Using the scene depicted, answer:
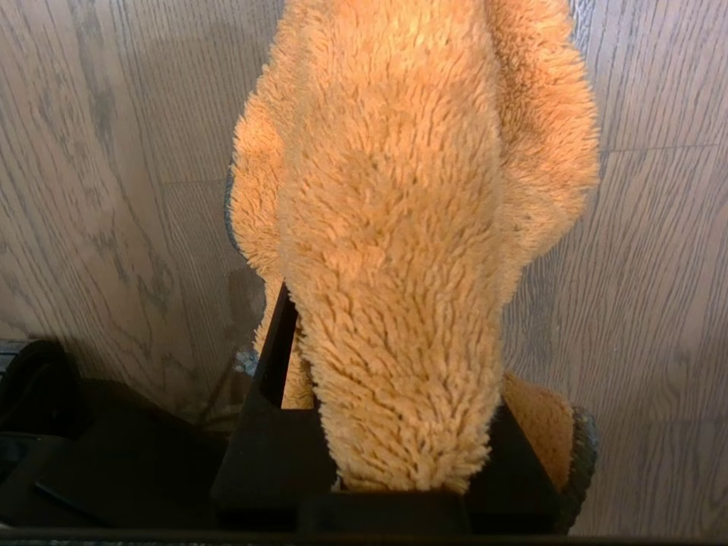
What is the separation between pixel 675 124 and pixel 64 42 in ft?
1.746

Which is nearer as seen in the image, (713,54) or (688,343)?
(713,54)

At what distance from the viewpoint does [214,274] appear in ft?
1.604

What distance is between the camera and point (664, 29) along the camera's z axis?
41.4 centimetres

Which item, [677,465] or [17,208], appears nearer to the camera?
[17,208]

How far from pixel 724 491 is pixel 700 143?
0.476 metres

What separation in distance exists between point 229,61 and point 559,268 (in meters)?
0.365

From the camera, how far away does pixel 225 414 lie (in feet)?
1.836

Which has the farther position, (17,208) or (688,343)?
(688,343)

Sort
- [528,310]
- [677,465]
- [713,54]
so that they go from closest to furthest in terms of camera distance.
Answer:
1. [713,54]
2. [528,310]
3. [677,465]

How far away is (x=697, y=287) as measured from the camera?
52.3cm

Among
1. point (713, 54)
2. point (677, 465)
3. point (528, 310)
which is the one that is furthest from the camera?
point (677, 465)

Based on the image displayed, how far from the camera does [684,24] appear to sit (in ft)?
1.356

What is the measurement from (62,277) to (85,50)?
0.228 m

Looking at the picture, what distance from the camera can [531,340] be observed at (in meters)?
0.534

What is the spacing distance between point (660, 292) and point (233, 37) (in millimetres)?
478

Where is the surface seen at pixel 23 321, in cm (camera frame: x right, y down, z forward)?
(-37.5, 5.4, 50.3)

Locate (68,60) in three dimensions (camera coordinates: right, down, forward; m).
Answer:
(-0.256, -0.185, 0.400)

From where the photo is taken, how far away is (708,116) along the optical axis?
0.447m

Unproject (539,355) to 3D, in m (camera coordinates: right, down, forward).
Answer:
(0.187, 0.089, 0.542)

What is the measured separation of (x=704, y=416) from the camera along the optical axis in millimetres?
608

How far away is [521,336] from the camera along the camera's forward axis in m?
0.531

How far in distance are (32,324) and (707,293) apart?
0.714m
